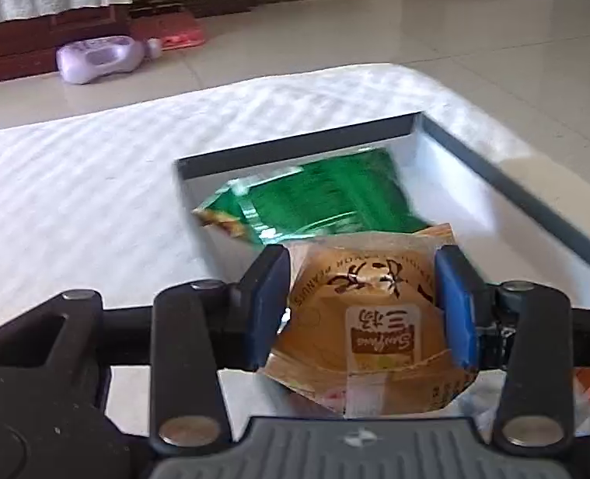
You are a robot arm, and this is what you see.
what depth is the point at (22, 180) at
(in millimeters)
approx. 388 millimetres
what depth is the point at (155, 27) at
(in millimeters)
approx. 1861 millimetres
what depth is the point at (347, 178) at
(in millimeters)
approx. 254 millimetres
what depth is the point at (230, 269) at
(in millimeters)
approx. 308 millimetres
what depth is the point at (92, 202) at
(in millimeters)
approx. 369 millimetres
